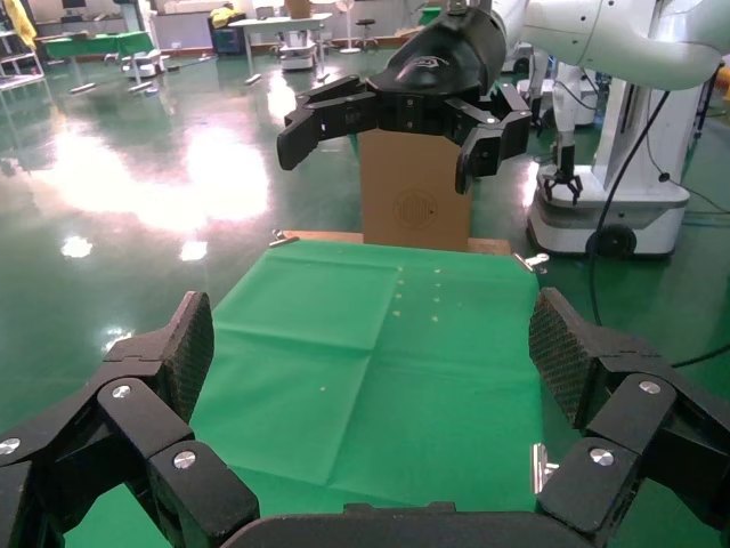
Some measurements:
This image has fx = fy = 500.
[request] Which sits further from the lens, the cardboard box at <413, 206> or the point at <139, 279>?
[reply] That's the point at <139, 279>.
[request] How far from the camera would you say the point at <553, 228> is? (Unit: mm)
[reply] That's 2265 mm.
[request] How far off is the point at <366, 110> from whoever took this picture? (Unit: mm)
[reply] It's about 339 mm away.
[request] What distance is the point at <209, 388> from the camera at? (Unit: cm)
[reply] The camera is 77.3 cm from the point at <209, 388>.
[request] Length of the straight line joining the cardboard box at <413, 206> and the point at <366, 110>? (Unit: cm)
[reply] Roughly 152.8 cm in a straight line.
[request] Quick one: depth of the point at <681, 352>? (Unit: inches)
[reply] The depth is 68.0 in.
